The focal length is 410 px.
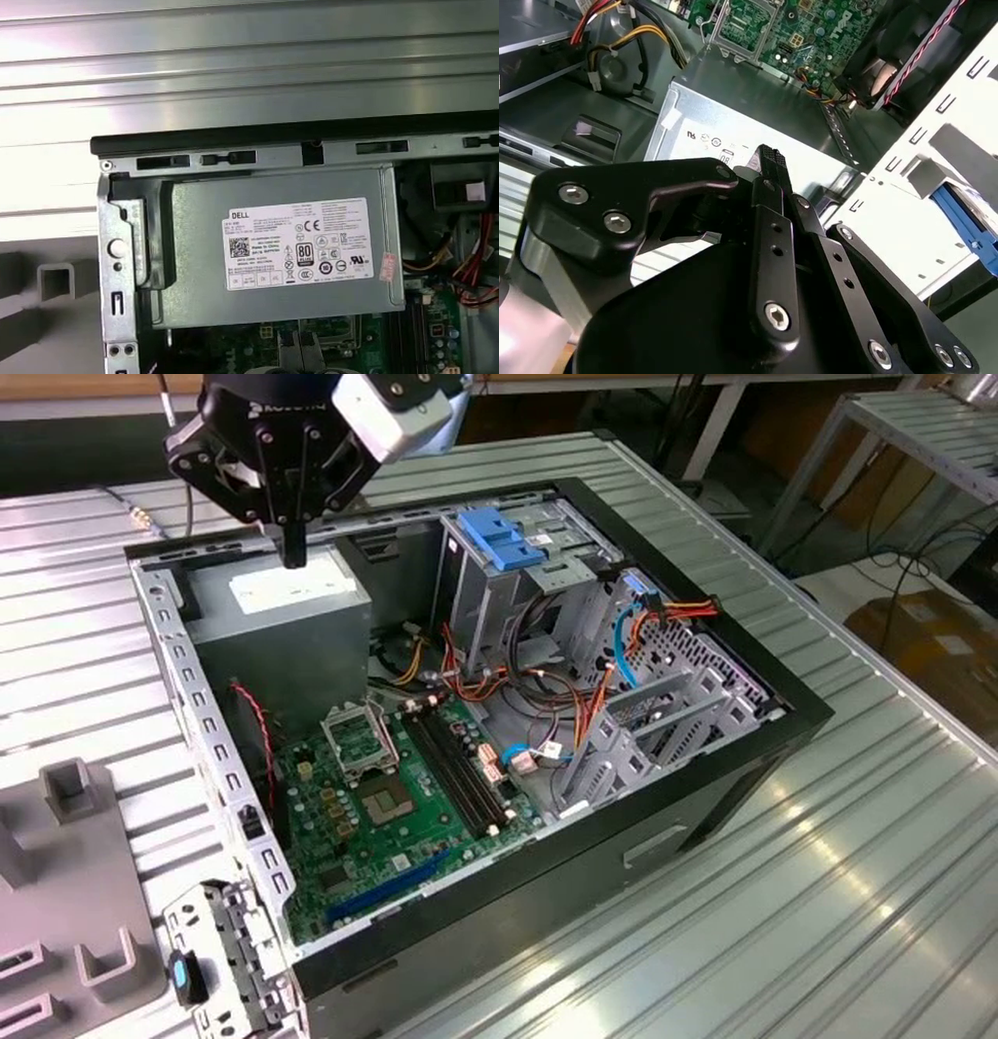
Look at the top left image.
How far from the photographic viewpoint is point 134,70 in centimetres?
38.8

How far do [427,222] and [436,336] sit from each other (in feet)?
0.324

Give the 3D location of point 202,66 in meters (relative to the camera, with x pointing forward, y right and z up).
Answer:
(0.385, -0.043, 0.112)

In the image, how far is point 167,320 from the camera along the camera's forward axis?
8.39 inches

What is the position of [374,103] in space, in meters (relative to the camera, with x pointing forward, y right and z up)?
(0.376, 0.117, 0.079)

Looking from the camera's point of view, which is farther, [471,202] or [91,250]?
[91,250]

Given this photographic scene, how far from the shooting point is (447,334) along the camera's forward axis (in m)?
0.339

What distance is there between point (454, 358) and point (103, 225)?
12.21 inches

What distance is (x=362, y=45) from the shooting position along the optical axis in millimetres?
380

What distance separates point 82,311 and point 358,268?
27.1 cm

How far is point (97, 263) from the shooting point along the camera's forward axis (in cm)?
37.2

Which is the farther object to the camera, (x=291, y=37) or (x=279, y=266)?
(x=291, y=37)

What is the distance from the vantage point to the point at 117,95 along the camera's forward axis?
0.387 meters

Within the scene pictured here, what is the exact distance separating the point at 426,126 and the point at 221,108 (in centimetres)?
21.8

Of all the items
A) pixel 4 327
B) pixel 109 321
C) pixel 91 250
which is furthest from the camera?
pixel 91 250

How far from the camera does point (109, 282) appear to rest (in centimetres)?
20.1

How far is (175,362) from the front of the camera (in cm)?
27.1

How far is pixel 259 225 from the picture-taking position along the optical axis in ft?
0.703

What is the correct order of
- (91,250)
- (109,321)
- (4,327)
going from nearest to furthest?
(109,321)
(4,327)
(91,250)

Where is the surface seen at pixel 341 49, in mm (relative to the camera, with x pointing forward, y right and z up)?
(381, 87, 131)

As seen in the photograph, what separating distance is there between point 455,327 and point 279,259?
0.227m

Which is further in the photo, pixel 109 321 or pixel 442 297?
pixel 442 297

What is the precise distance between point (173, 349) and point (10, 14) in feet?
1.133
